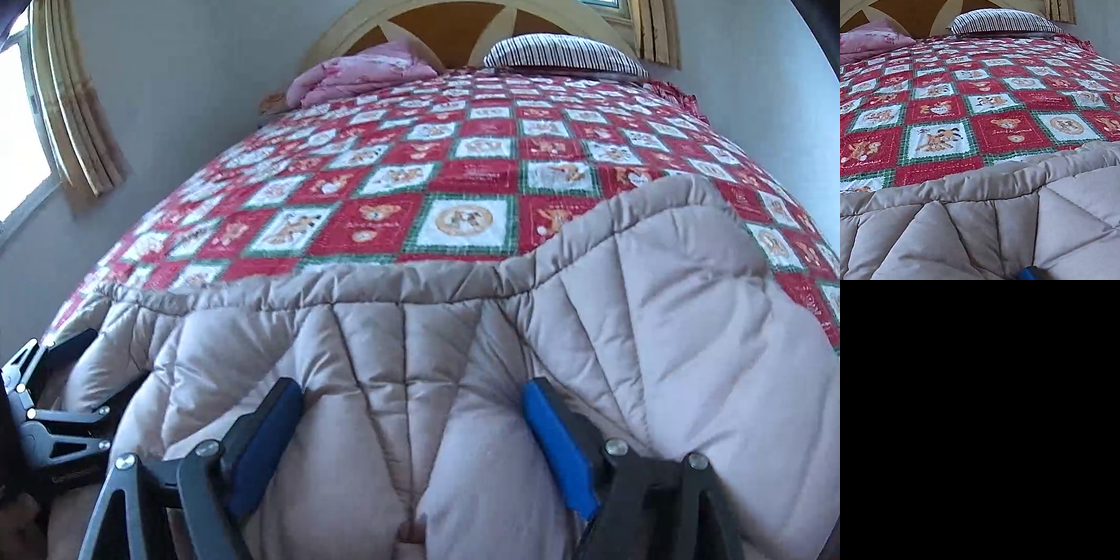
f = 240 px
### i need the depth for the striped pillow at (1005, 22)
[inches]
49.3

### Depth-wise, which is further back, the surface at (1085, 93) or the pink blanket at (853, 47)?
pink blanket at (853, 47)

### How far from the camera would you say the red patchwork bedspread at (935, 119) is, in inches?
14.0

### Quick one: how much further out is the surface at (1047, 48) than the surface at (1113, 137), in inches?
25.9

